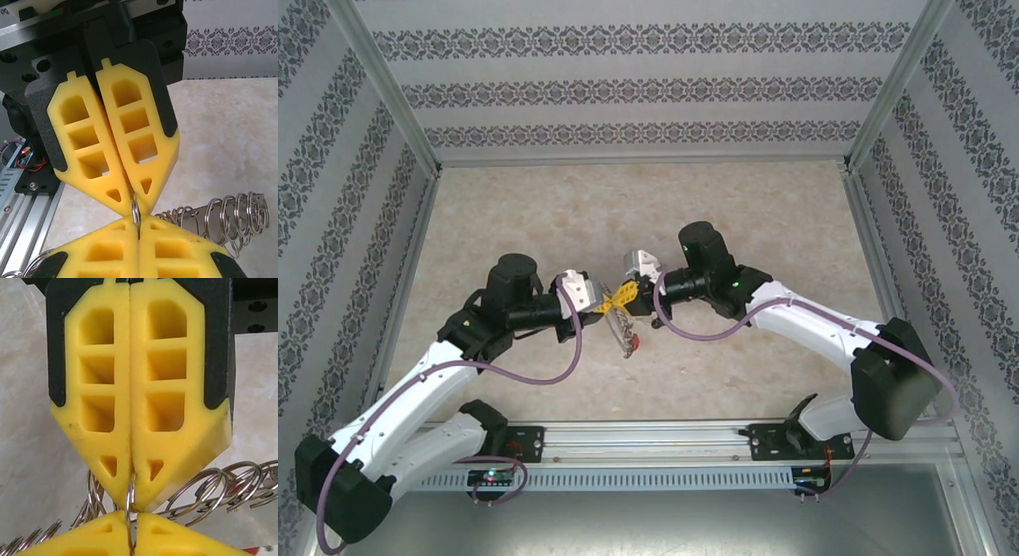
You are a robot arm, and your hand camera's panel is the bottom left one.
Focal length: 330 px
**Question:** Of the spot at pixel (18, 452) and the spot at pixel (5, 541), which one is farther from the camera?
**Answer:** the spot at pixel (18, 452)

**Question:** The spot at pixel (139, 280) vs the spot at pixel (267, 388): is the first one nearer the camera?
**Answer:** yes

**Question:** Please estimate how far the spot at pixel (129, 294) lies from the spot at pixel (75, 460).
**Answer:** 30.2 cm

